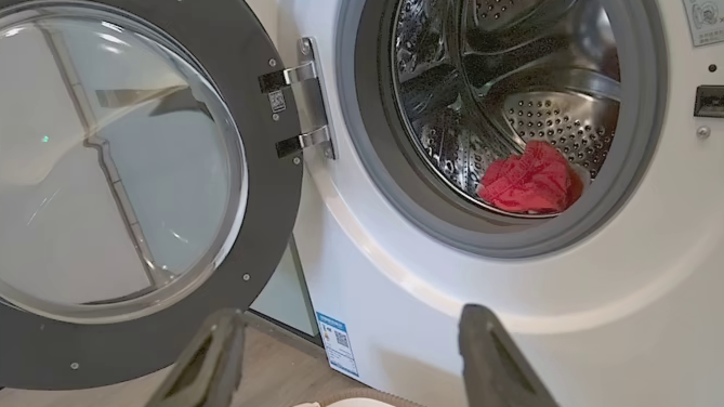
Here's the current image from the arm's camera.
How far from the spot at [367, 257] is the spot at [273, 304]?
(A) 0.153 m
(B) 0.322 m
(B)
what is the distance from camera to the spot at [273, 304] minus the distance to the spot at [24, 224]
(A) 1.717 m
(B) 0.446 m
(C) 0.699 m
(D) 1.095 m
(B)
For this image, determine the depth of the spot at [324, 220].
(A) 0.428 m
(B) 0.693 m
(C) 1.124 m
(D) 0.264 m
(B)
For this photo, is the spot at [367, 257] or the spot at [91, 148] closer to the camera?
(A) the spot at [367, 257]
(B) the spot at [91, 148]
(B)
